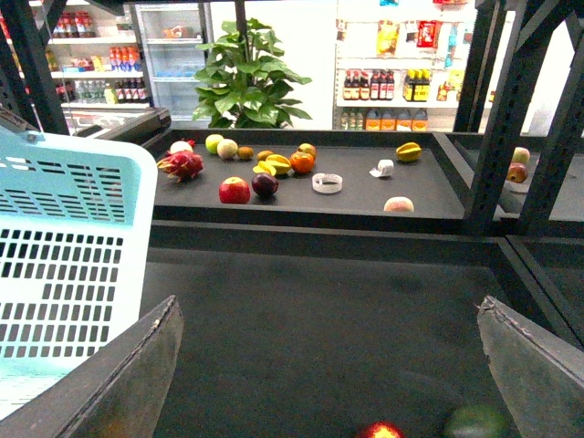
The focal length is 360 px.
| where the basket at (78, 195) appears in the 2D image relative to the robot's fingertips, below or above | Above |
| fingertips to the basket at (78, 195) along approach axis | 32 cm |
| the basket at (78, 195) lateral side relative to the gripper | Left |
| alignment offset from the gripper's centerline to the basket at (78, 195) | 27 cm to the left; 12 cm down |
